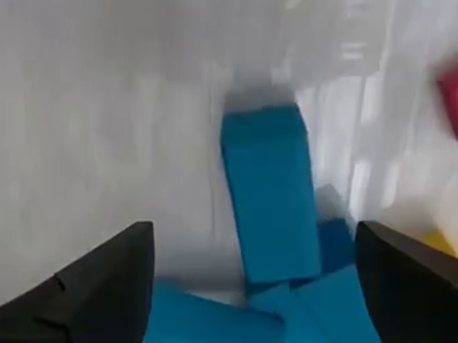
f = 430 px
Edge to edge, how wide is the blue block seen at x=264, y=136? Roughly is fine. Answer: About 3 cm
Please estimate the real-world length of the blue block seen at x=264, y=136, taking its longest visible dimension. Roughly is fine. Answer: About 7 cm
